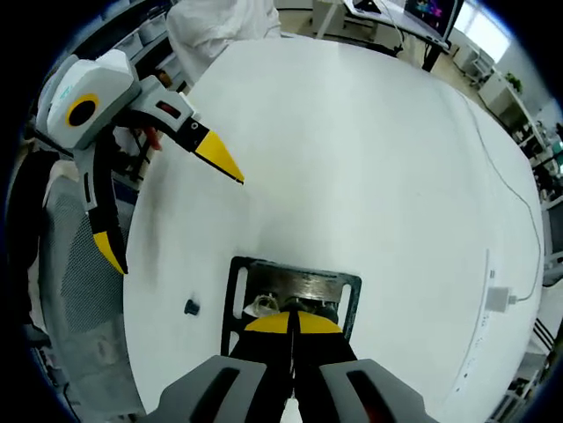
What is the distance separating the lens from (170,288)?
0.184 m

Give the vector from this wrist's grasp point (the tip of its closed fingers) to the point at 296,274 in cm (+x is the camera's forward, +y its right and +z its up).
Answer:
(2.0, 0.0, 2.2)

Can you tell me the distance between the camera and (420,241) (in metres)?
0.187

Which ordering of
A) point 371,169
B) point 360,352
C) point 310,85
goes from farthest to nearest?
point 310,85 → point 371,169 → point 360,352

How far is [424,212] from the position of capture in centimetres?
19.4

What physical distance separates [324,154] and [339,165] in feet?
0.075

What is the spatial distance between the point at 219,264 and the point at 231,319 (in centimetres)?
6.1

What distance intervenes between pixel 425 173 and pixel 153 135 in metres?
0.341

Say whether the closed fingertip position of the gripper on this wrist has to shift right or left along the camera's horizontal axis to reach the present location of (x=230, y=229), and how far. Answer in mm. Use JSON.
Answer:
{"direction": "left", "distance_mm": 71}

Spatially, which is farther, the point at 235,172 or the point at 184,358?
the point at 184,358

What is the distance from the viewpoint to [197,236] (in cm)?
19.6

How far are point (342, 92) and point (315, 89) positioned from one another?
4.3cm

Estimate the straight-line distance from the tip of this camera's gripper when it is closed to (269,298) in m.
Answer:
0.023

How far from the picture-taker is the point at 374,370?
46 mm

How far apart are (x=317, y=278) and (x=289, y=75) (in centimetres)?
31.6

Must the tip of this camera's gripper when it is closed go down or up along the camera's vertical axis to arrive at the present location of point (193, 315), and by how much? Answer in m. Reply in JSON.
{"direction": "down", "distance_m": 0.040}

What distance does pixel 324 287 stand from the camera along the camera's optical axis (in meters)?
0.141

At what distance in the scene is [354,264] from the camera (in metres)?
0.186

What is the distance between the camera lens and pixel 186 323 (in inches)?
6.92

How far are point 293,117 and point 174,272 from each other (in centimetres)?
25.1

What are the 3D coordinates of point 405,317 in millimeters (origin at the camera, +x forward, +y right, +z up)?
(171, 136, -111)

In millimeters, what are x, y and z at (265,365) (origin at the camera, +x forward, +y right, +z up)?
(53, -9, -51)

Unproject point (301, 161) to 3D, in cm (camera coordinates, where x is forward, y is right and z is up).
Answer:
(20.9, 1.2, 7.3)

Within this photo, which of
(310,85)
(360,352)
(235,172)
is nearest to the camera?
(235,172)

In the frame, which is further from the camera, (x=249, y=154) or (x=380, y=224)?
(x=249, y=154)

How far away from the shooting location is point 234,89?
0.795 ft

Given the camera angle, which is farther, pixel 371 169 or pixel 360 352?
pixel 371 169
